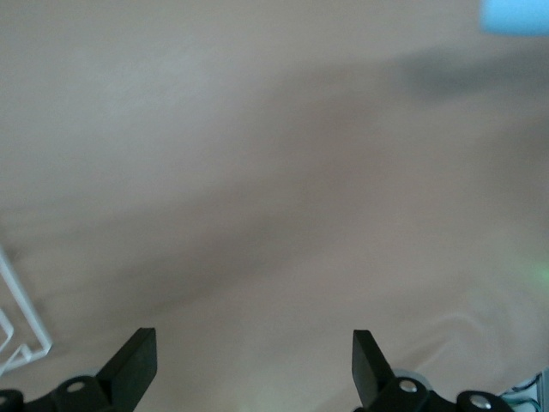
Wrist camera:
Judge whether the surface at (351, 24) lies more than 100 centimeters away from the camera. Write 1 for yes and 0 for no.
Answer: 0
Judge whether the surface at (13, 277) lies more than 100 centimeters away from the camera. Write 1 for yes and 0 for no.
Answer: 0
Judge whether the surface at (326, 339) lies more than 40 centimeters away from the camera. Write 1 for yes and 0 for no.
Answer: 1
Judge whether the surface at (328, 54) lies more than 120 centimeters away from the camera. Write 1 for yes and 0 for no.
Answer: 0
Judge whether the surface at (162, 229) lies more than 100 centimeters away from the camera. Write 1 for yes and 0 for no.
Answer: 0
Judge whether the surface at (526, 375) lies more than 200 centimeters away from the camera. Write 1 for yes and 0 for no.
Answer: 0
